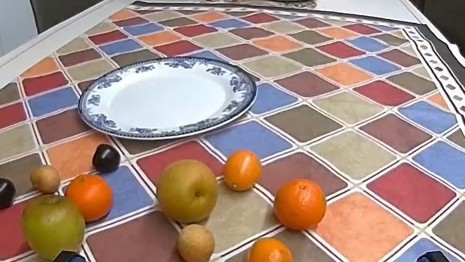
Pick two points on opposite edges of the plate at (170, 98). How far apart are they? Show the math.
Real size ≈ 21.6 cm
Edges: (79, 112), (254, 83)
Size in pixels = √((254 − 79)² + (112 − 83)²) = 177 px
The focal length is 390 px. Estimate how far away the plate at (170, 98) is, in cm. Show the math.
Depth = focal length × real size ÷ size in pixels = 390 × 21.6 ÷ 177 = 47.6 cm
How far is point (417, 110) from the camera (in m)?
0.469
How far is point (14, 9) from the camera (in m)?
1.174
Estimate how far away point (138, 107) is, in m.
0.451
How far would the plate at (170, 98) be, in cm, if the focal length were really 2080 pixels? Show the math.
Depth = focal length × real size ÷ size in pixels = 2080 × 21.6 ÷ 177 = 253.8 cm
